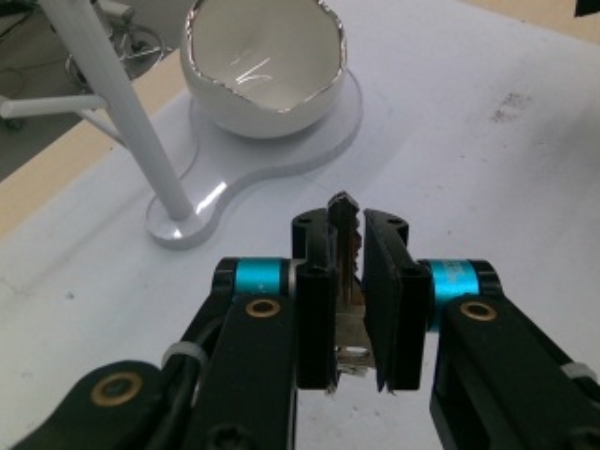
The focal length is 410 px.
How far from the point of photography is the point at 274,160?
353mm

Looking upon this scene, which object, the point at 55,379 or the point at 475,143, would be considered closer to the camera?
the point at 55,379

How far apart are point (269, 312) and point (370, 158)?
31.1cm

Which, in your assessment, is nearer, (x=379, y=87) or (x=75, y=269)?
(x=75, y=269)

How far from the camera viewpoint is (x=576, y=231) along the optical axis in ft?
1.032

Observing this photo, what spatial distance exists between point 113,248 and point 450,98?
0.341 m

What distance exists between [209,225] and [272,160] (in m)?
0.079

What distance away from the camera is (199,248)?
328 mm

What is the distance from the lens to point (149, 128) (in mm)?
254

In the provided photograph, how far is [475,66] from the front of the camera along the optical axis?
1.381 ft

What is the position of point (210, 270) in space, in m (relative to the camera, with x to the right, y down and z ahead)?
(-0.069, 0.036, 0.317)

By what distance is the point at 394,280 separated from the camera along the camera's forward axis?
79 mm

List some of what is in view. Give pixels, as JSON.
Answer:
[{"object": "small metal key", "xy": [342, 209]}]

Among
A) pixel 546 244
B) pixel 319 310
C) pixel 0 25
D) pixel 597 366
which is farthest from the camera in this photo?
pixel 0 25

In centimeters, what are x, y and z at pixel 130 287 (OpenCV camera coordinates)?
(-13.0, 4.8, 31.4)

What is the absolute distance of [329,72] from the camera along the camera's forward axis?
34.2 centimetres

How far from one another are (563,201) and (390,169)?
14.3 centimetres

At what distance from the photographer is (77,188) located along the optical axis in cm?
36.8
